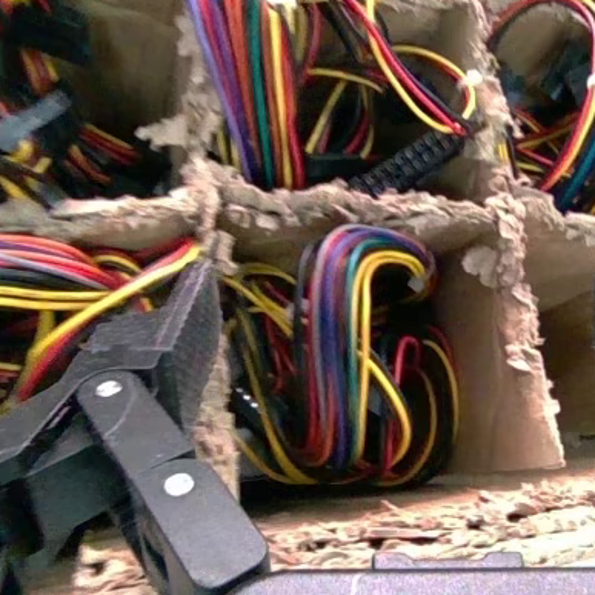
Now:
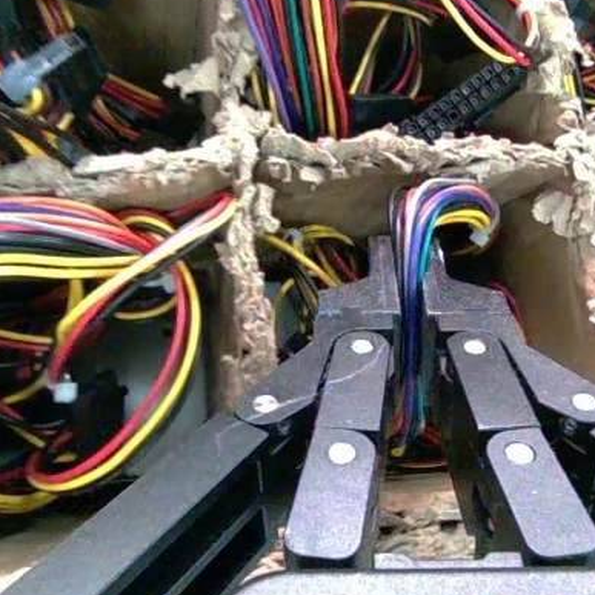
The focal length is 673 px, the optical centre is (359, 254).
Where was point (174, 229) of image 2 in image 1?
[140, 269]
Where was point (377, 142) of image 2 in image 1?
[327, 195]
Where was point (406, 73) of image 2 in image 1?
[359, 134]
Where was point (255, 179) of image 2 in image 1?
[217, 226]
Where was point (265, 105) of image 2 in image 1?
[228, 158]
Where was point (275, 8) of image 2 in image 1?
[242, 76]
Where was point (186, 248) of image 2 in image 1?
[151, 286]
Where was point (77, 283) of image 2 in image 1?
[48, 314]
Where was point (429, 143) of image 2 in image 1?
[374, 198]
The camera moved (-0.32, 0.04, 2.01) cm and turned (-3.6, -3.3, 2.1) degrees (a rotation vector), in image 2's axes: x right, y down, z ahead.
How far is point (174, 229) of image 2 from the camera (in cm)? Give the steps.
Match in image 1: (140, 269)
Lens distortion: small
Corrected for the turn = (140, 269) rotated by (3.6, 3.3, -2.1) degrees = (182, 234)
Parallax in x = 182 − 174 = 8 px, too small to triangulate
Depth by eye ≈ 15.7 cm
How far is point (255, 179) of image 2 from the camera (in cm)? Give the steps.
Match in image 1: (217, 226)
Lens distortion: small
Corrected for the turn = (217, 226) rotated by (3.6, 3.3, -2.1) degrees = (255, 188)
Parallax in y = 188 − 179 = 9 px, too small to triangulate
Depth by eye ≈ 16.6 cm
